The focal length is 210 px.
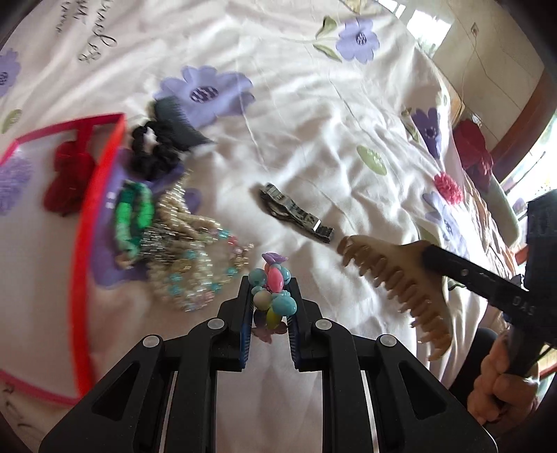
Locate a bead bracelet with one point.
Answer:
(273, 293)

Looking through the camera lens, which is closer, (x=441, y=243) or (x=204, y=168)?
(x=204, y=168)

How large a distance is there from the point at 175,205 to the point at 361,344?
0.180 meters

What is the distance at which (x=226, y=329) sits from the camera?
7.7cm

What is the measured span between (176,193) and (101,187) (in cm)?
7.7

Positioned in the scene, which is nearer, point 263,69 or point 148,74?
point 148,74

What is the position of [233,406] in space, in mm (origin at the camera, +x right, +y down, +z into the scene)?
(-23, 112, 100)

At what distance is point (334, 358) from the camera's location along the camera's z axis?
0.061 metres

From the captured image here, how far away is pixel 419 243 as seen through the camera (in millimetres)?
136

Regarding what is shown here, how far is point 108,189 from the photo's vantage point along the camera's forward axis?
6.45 inches

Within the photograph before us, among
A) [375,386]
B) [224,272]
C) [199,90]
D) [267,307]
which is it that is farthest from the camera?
[199,90]

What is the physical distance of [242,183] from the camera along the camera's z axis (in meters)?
0.220

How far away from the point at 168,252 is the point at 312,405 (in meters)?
0.160

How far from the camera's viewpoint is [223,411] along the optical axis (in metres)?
0.096

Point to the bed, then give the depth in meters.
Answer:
[331, 122], 0.332 meters

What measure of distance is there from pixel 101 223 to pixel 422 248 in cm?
26.5

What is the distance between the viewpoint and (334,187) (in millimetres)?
254

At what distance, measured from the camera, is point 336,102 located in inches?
15.20

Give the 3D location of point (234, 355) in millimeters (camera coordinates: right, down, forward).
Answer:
(-13, 45, 67)
